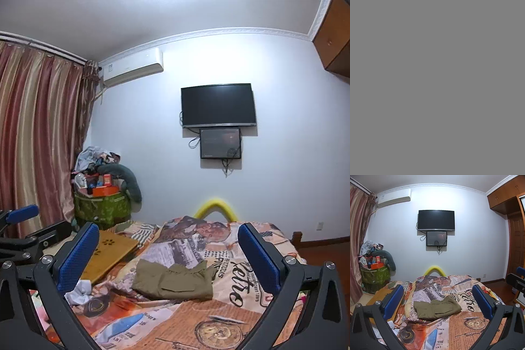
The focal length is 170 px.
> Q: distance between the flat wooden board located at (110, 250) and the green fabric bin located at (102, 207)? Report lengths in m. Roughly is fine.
About 0.9 m apart.
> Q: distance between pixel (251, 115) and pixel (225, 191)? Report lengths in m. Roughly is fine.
About 0.8 m apart.
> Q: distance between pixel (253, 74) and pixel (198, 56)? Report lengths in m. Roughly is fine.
About 0.6 m apart.
